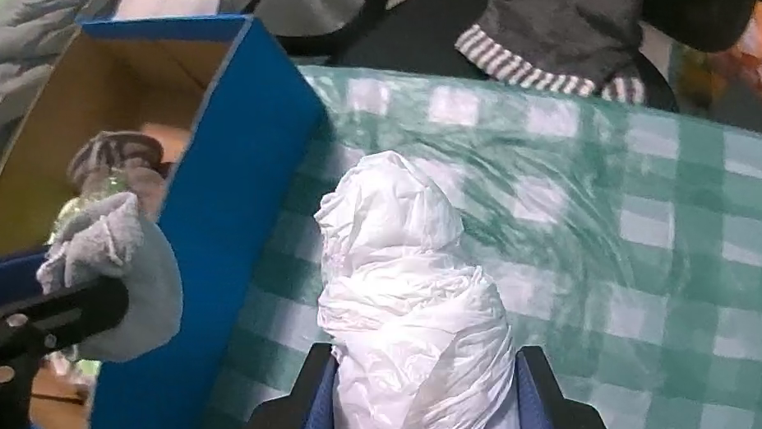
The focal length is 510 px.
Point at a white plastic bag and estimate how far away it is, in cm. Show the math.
Location: (417, 324)
Endpoints: (338, 358), (510, 336)
Apparent size = √((510 - 338)² + (358 - 336)²) = 173 px
Actual size ≈ 3.7 cm
Depth = focal length × actual size / apparent size = 510 × 3.7 / 173 = 10.9 cm
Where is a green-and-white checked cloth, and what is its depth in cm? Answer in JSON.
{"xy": [755, 305], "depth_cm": 25.8}
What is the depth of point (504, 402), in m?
0.106
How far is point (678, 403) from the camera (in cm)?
25.3
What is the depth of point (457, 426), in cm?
9.9
